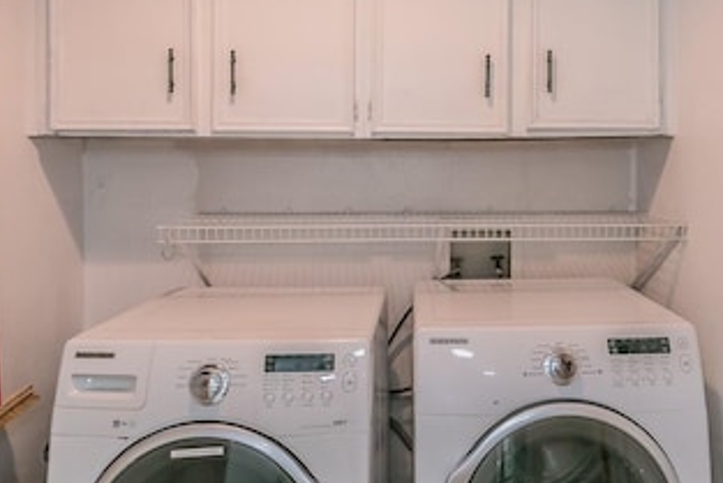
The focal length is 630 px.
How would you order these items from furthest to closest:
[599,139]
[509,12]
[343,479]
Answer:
1. [599,139]
2. [509,12]
3. [343,479]

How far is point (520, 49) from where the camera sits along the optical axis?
1.79 metres

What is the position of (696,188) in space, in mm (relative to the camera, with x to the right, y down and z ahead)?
(955, -153, 1698)

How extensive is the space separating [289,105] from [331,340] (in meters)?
0.74

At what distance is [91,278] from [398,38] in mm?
1326

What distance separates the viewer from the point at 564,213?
2.17 m

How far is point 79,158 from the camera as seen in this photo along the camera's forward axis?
7.21ft

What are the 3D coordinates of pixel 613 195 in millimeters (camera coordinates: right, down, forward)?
(902, -169, 2160)

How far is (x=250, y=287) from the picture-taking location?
221cm

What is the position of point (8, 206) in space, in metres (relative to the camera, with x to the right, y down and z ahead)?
(-0.93, -0.11, 1.79)

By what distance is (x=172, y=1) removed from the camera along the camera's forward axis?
1.81 m

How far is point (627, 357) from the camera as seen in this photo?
1.44 m

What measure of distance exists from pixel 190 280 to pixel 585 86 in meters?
1.46

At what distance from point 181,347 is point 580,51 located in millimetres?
1360

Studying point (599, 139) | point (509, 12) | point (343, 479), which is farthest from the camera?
point (599, 139)

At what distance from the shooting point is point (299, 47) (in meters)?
1.81

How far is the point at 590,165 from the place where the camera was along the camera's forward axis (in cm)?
216

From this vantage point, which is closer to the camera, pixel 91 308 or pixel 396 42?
pixel 396 42

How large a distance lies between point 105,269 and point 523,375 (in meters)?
1.49

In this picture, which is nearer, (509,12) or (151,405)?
(151,405)

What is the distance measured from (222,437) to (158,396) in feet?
0.54

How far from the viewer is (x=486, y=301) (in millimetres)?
1782

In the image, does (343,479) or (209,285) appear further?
(209,285)
